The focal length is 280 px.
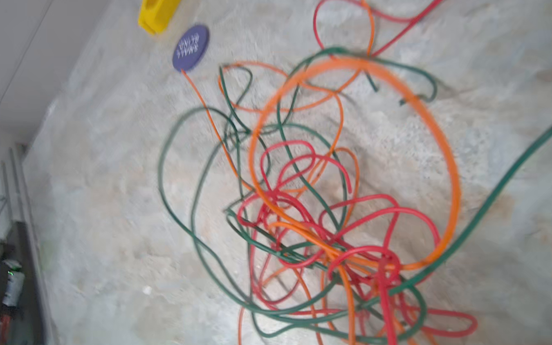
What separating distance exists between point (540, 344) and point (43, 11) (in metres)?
0.712

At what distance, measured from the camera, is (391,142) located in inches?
6.06

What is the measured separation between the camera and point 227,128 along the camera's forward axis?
23.5 cm

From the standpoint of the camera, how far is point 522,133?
0.122 m

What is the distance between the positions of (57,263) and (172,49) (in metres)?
0.269

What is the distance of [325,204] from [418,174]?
0.170 ft

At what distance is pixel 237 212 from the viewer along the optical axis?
0.650 ft

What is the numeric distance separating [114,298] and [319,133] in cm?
23.2

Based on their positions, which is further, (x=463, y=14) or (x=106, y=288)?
(x=106, y=288)

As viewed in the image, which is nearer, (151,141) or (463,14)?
(463,14)

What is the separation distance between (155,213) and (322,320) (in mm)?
183

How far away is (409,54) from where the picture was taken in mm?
166

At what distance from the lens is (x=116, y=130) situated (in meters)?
0.345

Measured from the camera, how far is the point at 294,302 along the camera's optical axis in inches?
6.04

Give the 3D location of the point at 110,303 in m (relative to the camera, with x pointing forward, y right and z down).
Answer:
(0.251, -0.154, 0.114)

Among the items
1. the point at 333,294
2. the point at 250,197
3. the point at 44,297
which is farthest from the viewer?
the point at 44,297

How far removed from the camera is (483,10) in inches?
5.93

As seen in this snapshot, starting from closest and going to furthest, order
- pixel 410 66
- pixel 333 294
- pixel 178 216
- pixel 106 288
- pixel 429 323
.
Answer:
pixel 429 323, pixel 333 294, pixel 410 66, pixel 178 216, pixel 106 288

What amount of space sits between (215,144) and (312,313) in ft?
0.489

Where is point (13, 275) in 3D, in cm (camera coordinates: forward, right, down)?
(33.5, -31.7, 11.7)

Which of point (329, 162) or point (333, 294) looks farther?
point (329, 162)

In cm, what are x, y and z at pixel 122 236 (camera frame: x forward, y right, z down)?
(27.3, -15.0, 5.9)

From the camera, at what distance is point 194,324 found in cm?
18.9
